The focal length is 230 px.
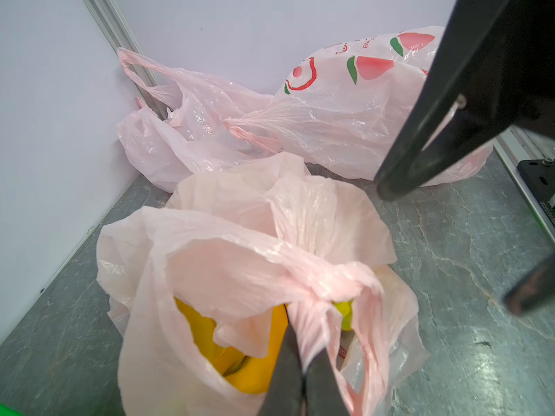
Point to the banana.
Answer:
(198, 324)

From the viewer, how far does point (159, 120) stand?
40.4 centimetres

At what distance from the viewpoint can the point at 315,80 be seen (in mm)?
346

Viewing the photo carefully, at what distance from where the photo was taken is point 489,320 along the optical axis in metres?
0.230

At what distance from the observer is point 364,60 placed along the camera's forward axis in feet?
1.013

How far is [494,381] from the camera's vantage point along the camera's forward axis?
0.659 ft

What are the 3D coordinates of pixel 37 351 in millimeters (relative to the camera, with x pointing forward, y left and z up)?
(335, 311, -176)

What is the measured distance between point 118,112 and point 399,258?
24.84 inches

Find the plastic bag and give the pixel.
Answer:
(248, 252)

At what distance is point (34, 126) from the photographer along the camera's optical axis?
41.7cm

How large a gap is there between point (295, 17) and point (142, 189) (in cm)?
44.9

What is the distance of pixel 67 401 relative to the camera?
0.287m

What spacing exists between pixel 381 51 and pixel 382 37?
0.134 feet

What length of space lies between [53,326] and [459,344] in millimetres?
511

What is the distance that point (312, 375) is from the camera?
64 millimetres

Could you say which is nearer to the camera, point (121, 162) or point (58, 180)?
point (58, 180)

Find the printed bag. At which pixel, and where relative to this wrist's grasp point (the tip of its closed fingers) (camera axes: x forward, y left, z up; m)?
(338,118), offset (0.243, -0.084, 0.174)

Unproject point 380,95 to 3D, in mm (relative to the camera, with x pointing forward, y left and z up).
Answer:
(308, -142, 145)

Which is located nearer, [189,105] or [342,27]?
[342,27]

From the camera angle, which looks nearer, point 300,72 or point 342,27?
point 300,72
